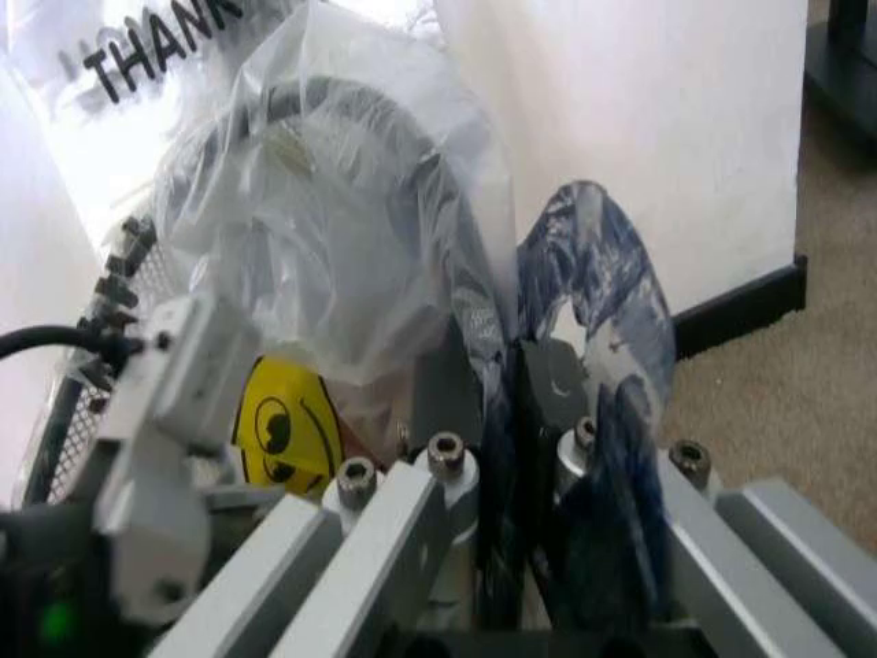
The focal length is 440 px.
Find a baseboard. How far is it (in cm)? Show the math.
Pixel: (759, 302)
Edge pixels: (733, 291), (753, 330)
Size in pixels = √((753 - 733)² + (330 - 291)²) = 44 px
Actual size ≈ 5.0 cm
Distance from the camera = focal length × actual size / size in pixels = 440 × 5.0 / 44 = 50.0 cm
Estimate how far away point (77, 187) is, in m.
0.38
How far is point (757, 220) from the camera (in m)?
0.50
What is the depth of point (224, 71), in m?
0.36
